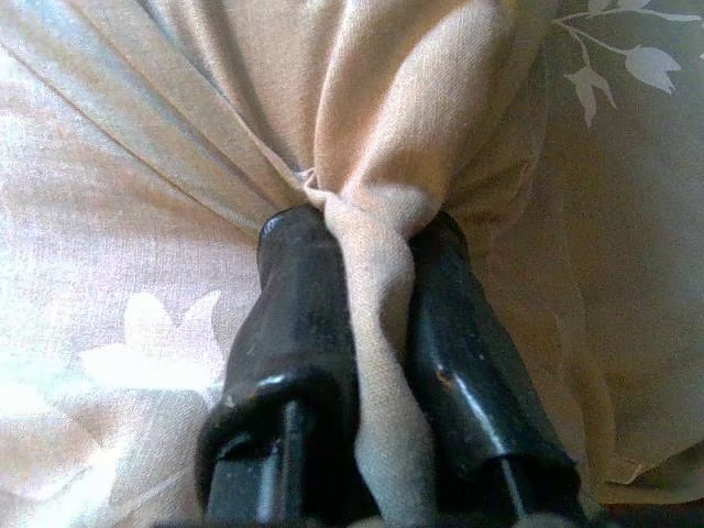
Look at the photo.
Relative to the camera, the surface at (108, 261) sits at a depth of 3.5 in.
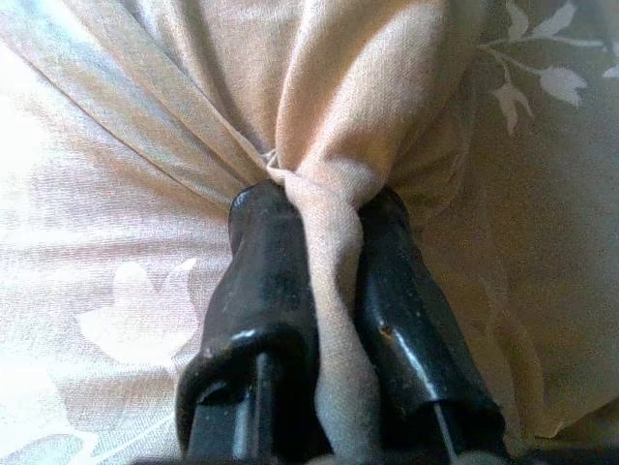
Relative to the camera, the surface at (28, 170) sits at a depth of 3.5 in.
